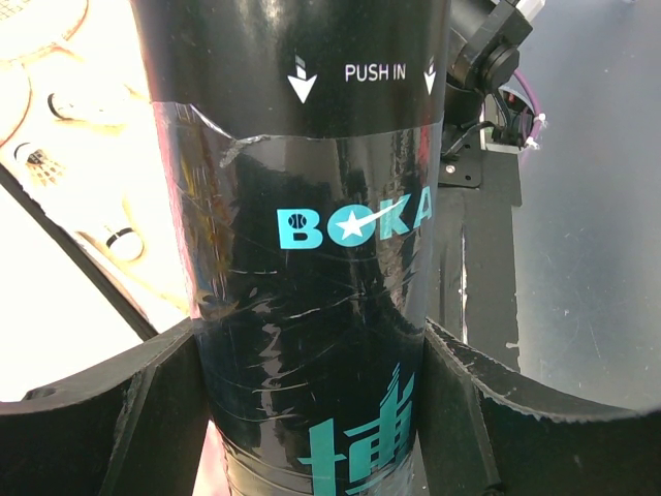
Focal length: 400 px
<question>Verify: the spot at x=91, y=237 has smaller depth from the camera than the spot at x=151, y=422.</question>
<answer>no</answer>
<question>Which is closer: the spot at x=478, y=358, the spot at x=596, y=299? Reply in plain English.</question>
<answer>That would be the spot at x=478, y=358.</answer>
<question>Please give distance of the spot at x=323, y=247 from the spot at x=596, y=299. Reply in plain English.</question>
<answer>Best guess: 39.2 cm.</answer>
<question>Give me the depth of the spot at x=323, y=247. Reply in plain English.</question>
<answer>7.5 cm.</answer>
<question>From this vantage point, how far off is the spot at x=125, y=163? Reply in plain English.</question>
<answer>The camera is 41.7 cm from the spot at x=125, y=163.</answer>
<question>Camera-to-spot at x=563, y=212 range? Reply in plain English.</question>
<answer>The camera is 41.3 cm from the spot at x=563, y=212.</answer>
